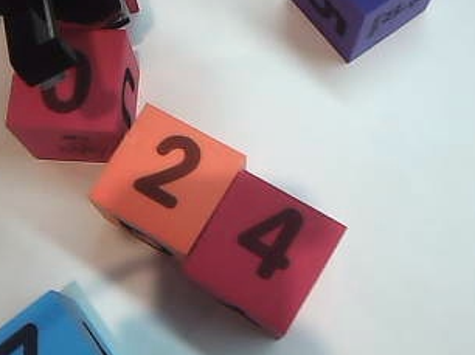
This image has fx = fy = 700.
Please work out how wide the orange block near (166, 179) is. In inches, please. Somewhere near 2.0 in.
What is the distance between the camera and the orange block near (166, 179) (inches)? Somewhere near 11.8 in.
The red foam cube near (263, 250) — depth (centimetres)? 28.8 cm from the camera.
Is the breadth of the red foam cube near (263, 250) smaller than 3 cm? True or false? false
